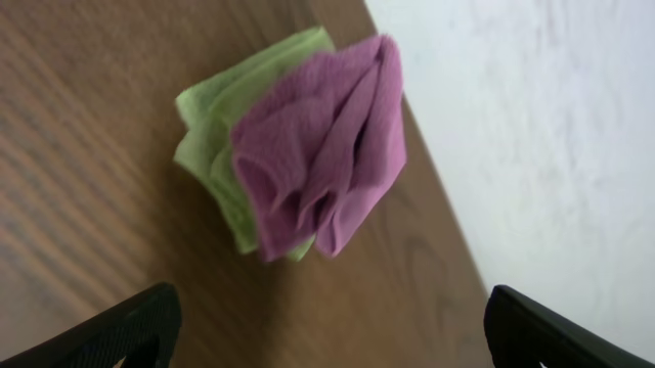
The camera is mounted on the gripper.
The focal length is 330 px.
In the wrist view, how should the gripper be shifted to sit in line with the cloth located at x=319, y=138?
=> Shift it 6 millimetres to the left and 10 millimetres up.
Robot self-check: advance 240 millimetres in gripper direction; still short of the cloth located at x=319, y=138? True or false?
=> False.
